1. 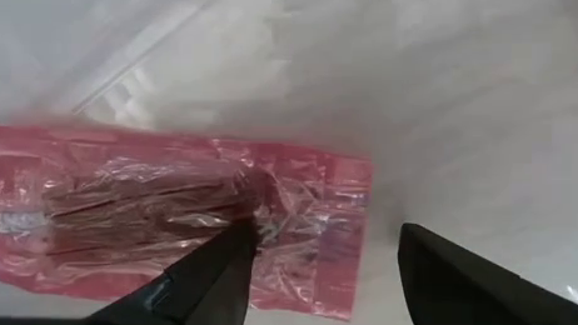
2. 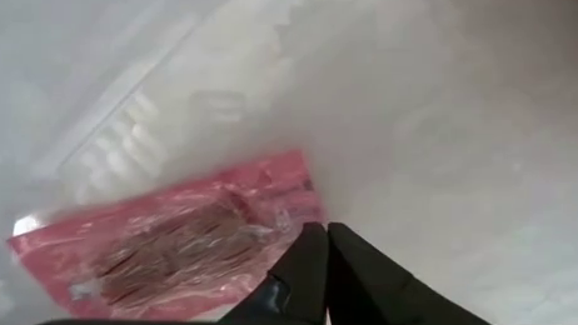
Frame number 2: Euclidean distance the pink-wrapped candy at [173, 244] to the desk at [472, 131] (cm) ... 10.8
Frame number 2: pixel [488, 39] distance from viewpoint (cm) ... 12.2
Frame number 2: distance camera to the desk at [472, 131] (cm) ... 13.0
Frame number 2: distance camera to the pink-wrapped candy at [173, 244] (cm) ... 14.3
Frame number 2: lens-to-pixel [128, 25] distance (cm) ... 12.8
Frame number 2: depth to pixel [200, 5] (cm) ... 12.5
